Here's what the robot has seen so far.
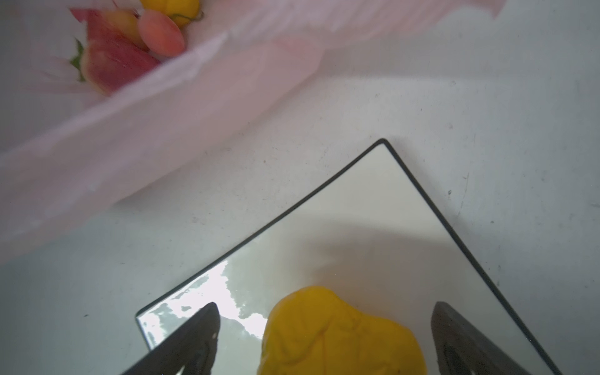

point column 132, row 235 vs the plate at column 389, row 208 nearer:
The plate at column 389, row 208
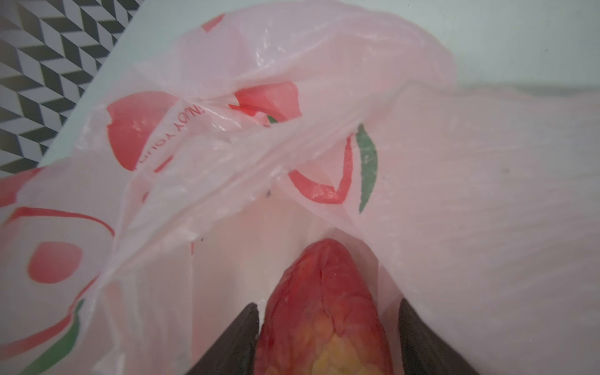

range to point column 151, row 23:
31.1 cm
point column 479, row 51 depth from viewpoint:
12.8 cm
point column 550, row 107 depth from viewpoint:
10.9 cm
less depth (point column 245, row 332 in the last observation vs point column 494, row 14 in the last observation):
Point column 245, row 332 in the last observation
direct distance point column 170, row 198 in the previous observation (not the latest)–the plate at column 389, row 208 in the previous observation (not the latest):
19.1 cm
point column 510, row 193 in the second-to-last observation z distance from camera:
12.8 cm
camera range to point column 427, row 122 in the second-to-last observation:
14.9 cm
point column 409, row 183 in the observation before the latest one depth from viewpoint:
13.9 cm
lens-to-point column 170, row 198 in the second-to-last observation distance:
19.4 cm
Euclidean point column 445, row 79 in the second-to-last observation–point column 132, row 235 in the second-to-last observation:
29.5 cm
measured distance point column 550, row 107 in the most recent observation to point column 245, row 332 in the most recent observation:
17.5 cm
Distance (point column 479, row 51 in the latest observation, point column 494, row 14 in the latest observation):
3.0 cm
